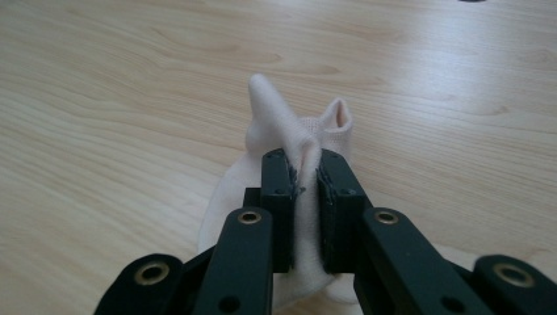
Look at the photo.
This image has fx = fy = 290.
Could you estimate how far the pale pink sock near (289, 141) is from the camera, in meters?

Approx. 0.106 m.

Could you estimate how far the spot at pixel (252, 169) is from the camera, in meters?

Approx. 0.154 m.

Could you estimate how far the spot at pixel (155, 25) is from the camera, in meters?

Approx. 0.283 m.

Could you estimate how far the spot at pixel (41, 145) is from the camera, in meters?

Approx. 0.201 m.

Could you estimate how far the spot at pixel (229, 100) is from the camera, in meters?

Approx. 0.213 m.

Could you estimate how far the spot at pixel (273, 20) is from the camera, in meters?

Approx. 0.273 m.

